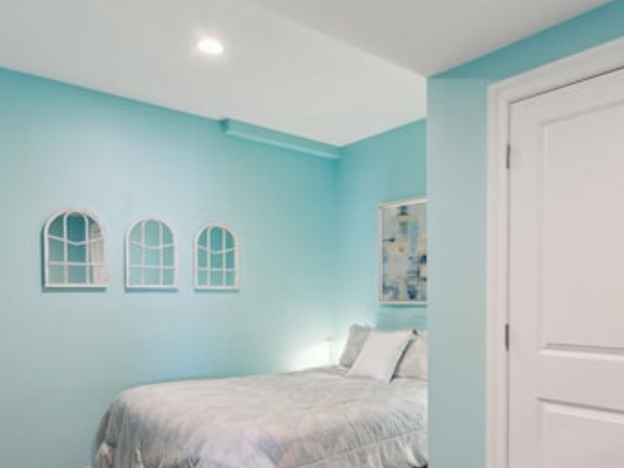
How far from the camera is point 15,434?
11.1 feet

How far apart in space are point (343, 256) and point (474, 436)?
2867mm

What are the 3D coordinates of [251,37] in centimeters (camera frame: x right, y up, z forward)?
(-30, 105, 305)

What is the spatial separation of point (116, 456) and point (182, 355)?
1061mm

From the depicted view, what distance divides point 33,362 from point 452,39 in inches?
123

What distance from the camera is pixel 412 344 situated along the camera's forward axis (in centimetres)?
378

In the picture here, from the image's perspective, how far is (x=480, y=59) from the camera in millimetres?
2395

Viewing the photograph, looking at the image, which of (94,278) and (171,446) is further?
(94,278)

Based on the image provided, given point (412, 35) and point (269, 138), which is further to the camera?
point (269, 138)

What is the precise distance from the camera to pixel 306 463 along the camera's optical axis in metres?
2.36

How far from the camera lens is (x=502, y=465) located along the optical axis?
81.8 inches

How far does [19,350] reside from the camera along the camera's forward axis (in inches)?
137

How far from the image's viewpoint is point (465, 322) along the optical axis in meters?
2.32

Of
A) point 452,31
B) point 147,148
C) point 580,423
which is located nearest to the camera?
point 580,423

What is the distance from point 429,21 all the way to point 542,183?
791 millimetres

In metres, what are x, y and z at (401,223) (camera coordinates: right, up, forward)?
(0.76, 0.07, 4.32)

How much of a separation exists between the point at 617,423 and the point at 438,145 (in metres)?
1.47

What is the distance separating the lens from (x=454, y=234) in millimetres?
2419

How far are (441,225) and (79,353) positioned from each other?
2598mm

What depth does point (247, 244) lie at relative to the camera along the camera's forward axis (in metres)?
4.51

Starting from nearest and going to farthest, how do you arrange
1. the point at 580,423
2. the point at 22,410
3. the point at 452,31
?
the point at 580,423 → the point at 452,31 → the point at 22,410

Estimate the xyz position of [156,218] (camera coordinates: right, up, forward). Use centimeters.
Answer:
(-111, 9, 405)

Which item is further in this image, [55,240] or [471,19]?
[55,240]
